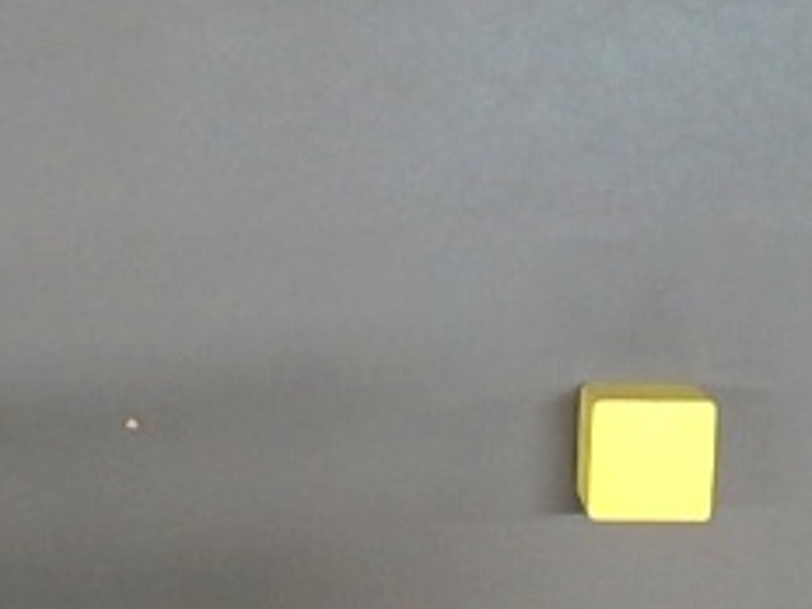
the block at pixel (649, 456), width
5.6 cm
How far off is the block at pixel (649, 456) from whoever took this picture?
54.9 cm
